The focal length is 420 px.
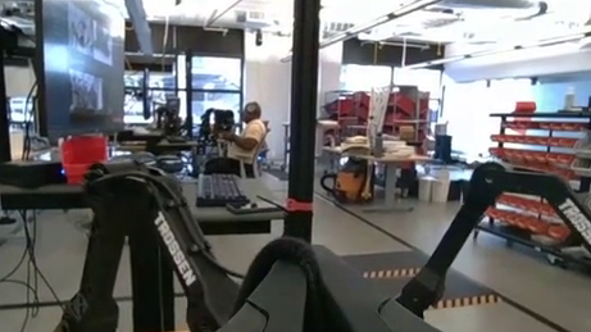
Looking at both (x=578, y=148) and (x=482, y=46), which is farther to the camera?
(x=482, y=46)

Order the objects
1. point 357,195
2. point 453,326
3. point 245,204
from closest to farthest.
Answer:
point 245,204 → point 453,326 → point 357,195

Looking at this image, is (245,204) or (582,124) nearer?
(245,204)

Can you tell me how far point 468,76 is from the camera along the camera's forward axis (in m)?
5.496

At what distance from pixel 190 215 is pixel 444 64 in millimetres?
5518

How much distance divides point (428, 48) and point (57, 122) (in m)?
5.245

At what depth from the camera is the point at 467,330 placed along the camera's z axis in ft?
7.668

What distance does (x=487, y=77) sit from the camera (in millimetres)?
5440

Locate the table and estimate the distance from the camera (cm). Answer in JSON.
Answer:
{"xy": [51, 198], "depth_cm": 104.9}

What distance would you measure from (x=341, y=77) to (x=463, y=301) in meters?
3.343

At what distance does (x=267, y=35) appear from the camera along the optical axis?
209.08 inches

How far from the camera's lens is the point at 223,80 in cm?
520.6

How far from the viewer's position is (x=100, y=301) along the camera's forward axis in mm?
595

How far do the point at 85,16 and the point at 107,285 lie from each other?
845 mm

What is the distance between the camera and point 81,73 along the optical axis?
110.3cm

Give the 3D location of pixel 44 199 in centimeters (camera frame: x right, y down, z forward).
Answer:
(-65.9, 8.7, 104.5)

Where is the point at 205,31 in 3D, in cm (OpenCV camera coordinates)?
(-112.8, -167.3, 524.4)

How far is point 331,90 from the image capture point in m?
5.286
